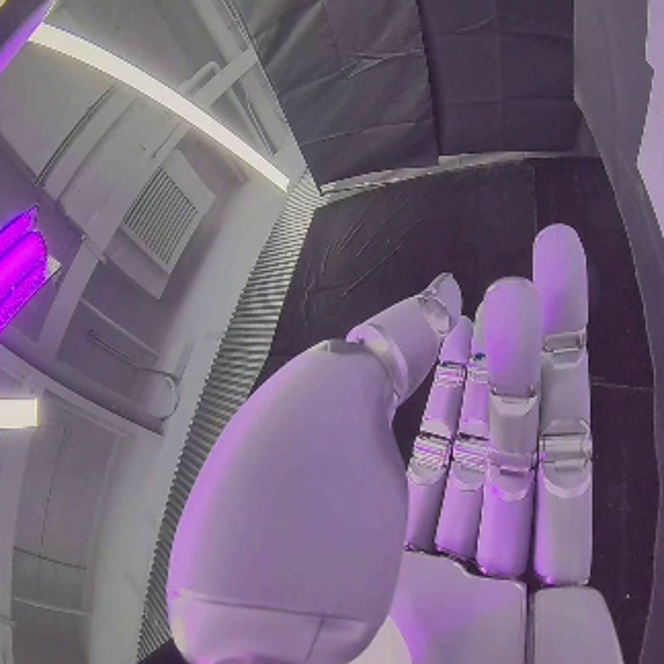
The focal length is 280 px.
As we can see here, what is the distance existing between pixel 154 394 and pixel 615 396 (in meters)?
2.353

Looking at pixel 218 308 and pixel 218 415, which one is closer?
pixel 218 415

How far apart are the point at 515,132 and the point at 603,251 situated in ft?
1.864

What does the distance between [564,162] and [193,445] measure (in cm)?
213.7

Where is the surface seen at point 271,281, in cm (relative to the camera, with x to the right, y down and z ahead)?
(-33.0, -22.2, 151.7)

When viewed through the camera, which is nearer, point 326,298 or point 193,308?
point 326,298

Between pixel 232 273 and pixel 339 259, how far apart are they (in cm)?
88.1

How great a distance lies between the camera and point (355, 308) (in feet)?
3.555

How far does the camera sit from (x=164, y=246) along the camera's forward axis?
69.23 inches

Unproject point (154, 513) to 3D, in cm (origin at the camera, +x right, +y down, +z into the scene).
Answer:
(-113.4, 82.4, 139.2)

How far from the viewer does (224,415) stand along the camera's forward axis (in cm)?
131.0

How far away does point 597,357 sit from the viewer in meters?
0.569

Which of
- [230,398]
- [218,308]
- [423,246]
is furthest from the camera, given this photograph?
[218,308]

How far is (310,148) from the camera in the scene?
1.271m

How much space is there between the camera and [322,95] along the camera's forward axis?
1070 mm

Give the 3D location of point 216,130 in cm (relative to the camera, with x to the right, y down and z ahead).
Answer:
(-67.8, -92.7, 142.1)

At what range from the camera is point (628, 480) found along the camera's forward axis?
1.332 ft

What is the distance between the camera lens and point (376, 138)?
1.158 m

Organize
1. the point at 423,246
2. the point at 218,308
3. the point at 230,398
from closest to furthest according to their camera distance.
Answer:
the point at 423,246 < the point at 230,398 < the point at 218,308

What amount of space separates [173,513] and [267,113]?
109.21 inches

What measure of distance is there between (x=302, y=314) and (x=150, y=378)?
1.276m

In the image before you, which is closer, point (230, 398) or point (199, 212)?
point (230, 398)

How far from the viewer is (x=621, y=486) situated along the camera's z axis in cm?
41.0
